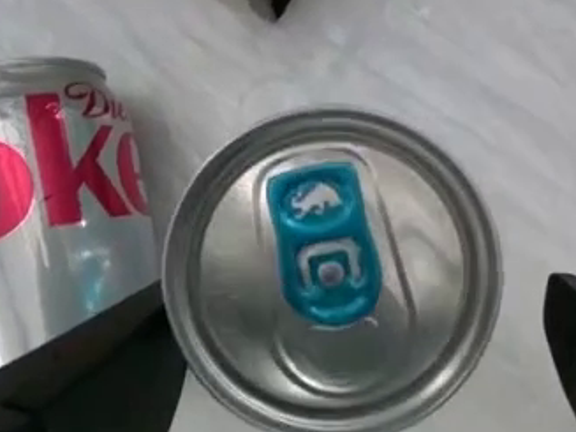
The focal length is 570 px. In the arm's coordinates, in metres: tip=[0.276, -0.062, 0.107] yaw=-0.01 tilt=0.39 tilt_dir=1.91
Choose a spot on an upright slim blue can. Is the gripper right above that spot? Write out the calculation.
Upright slim blue can: pixel (332, 272)
Where the gripper would land: (376, 305)
Error right in the image ~ -0.006 m
Error up in the image ~ 0.009 m
Image right, in the arm's axes = (cos(yaw), sin(yaw)) = (cos(-0.01), sin(-0.01)) = (1.000, -0.010)
Image up, in the arm's axes = (-sin(yaw), cos(yaw)) = (0.010, 1.000)
Move = error right * image right + error up * image up = -0.006 * (1.000, -0.010) + 0.009 * (0.010, 1.000) = (-0.006, 0.009) m
Target = tip + move = (0.276, -0.062) + (-0.006, 0.009) = (0.270, -0.053) m
Length of the move = sqrt((-0.006)**2 + 0.009**2) = 0.011 m
Lined up (within 0.02 m)? 0.011 < 0.02, so yes
